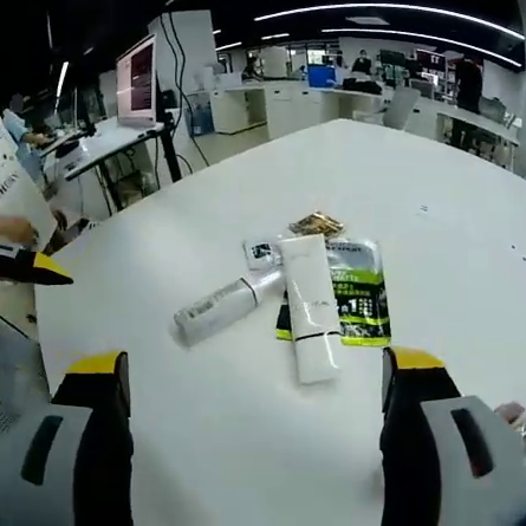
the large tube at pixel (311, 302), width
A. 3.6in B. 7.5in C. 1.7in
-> C. 1.7in
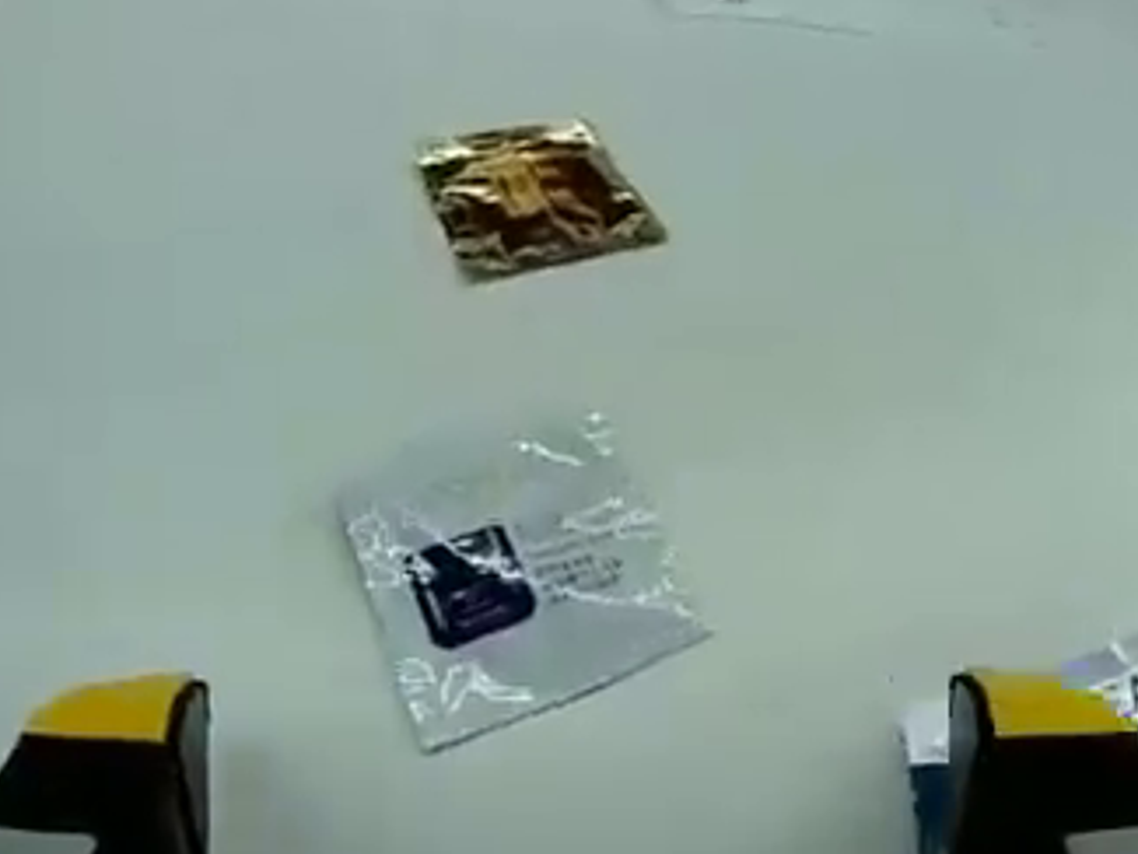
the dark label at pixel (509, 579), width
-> 0.9in
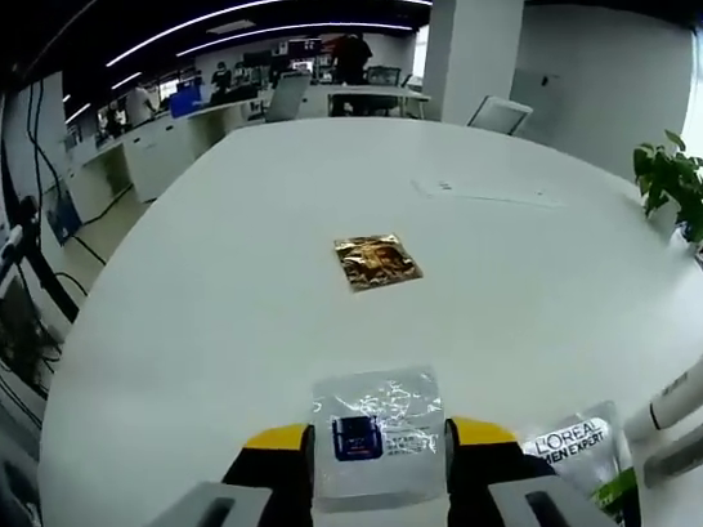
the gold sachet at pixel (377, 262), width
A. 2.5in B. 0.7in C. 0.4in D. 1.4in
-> A. 2.5in
